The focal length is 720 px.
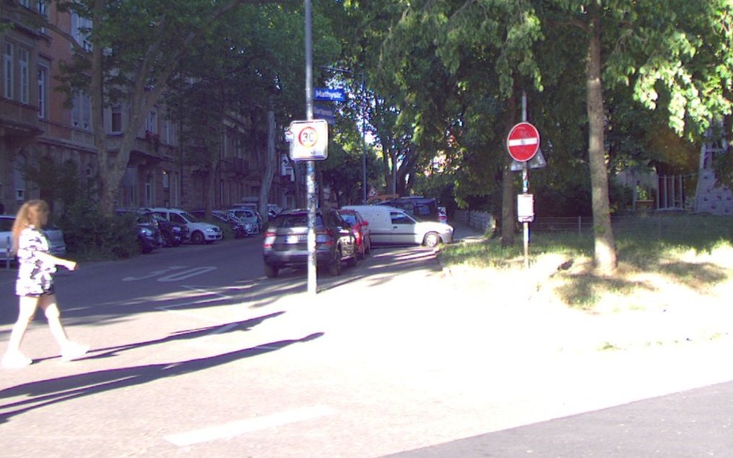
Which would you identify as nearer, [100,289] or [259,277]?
[100,289]

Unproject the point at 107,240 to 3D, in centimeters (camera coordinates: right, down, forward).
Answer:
(-813, 37, 2182)

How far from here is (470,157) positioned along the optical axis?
2192cm

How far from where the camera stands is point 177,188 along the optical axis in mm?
48945

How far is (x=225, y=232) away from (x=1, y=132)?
479 inches

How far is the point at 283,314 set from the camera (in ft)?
35.8

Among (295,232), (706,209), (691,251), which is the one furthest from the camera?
(706,209)

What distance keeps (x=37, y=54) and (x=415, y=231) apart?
16342 mm

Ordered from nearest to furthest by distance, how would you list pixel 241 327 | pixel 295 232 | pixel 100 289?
pixel 241 327 < pixel 100 289 < pixel 295 232

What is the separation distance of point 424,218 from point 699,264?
41.6ft

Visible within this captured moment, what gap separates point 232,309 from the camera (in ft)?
38.1

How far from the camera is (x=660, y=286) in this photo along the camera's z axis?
13093mm

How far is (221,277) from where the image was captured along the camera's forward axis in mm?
16098

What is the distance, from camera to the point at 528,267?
46.3 ft

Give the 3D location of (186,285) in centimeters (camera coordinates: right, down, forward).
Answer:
(-371, 112, 1450)

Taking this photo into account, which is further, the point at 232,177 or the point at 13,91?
the point at 232,177

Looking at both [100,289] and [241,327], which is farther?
[100,289]

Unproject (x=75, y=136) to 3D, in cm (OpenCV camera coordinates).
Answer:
(-1416, -432, 3335)

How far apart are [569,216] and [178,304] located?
20.4 metres

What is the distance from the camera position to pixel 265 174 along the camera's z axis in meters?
48.8

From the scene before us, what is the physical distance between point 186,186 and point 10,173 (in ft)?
72.8

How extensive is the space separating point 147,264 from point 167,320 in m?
9.89

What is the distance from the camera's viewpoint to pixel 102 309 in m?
11.0
